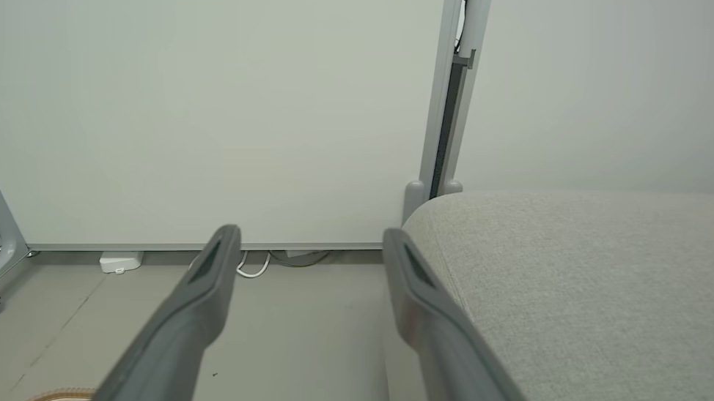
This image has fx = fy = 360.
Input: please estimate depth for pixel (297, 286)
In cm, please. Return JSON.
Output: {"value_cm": 79.9}
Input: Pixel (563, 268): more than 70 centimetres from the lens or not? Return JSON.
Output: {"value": false}
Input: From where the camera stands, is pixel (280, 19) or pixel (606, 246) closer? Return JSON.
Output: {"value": "pixel (606, 246)"}
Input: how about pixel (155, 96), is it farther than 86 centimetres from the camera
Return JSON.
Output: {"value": false}
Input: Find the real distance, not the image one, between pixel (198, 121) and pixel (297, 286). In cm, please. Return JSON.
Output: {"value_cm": 41.2}
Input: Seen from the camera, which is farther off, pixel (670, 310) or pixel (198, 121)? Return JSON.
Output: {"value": "pixel (198, 121)"}
